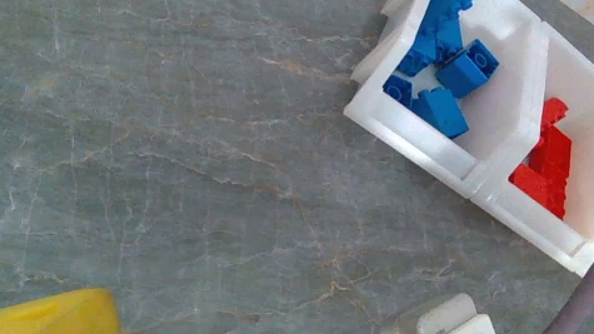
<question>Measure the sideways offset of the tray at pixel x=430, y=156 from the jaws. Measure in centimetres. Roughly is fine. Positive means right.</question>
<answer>6</answer>
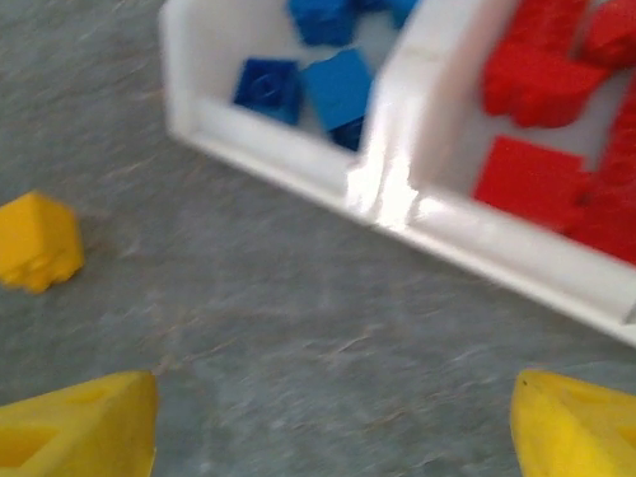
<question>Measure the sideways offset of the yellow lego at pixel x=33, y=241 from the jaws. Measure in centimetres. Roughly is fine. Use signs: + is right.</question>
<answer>-16</answer>
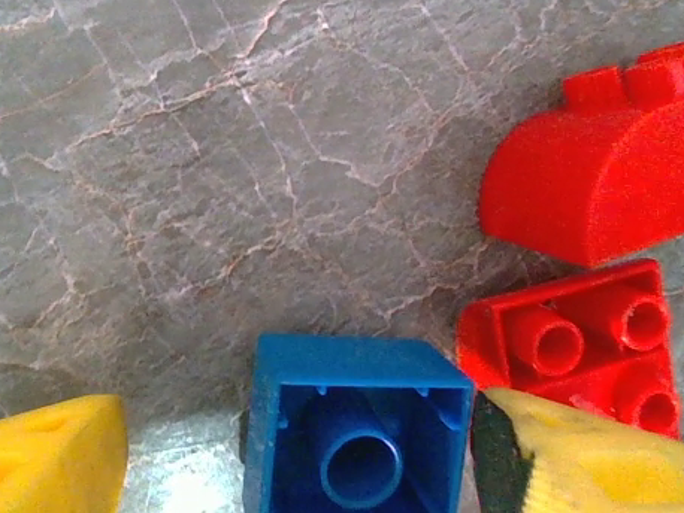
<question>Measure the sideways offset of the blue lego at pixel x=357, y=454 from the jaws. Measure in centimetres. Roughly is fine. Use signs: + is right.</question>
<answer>1</answer>
